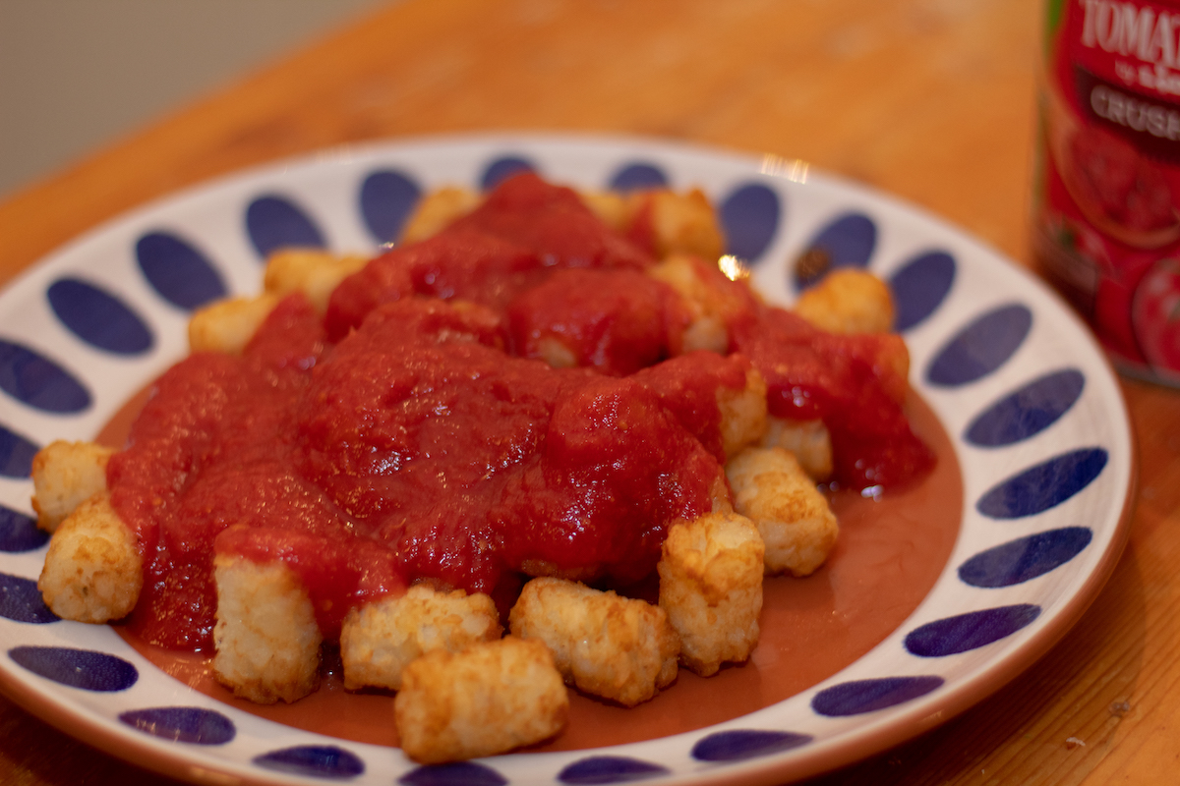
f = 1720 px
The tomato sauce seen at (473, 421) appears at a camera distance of 34.2 cm.
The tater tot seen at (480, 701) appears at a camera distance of 29.7 cm.
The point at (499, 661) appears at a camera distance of 30.2 cm.
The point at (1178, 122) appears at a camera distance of 36.9 cm.
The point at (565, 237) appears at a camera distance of 39.0 cm.
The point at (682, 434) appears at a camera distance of 34.1 cm.
